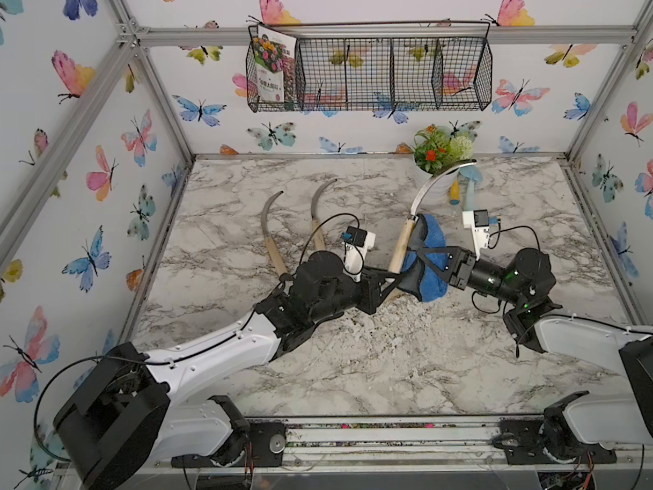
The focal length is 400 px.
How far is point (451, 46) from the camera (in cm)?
95.0
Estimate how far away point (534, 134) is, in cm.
119.4
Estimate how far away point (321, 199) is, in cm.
112.9
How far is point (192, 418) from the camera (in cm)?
56.8
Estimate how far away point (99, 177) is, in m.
0.886
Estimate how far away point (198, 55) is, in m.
1.014
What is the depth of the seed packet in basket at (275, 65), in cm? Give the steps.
Real size: about 15.5 cm
Edges: (275, 29), (275, 101)
Apparent size = 101 - 29 = 72 px
Distance = focal length * real size / apparent size = 400 * 15.5 / 72 = 86.1 cm
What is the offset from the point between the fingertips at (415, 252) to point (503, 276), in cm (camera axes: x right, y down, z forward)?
14.2, 3.2, -6.6
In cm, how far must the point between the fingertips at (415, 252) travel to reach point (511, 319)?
19.8
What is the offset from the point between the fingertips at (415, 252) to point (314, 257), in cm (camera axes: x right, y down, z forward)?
-17.6, -1.1, -12.8
